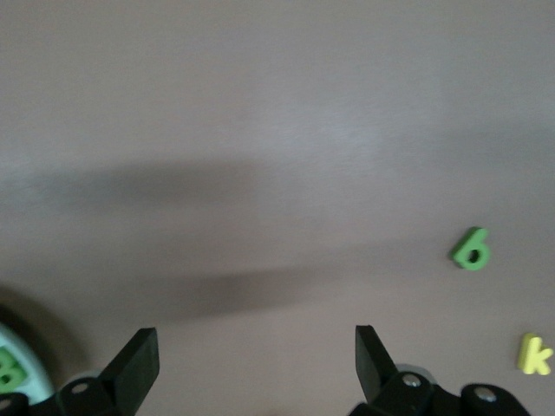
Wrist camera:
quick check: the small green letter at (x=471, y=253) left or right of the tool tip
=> right
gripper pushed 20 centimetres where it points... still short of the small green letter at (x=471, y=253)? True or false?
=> false
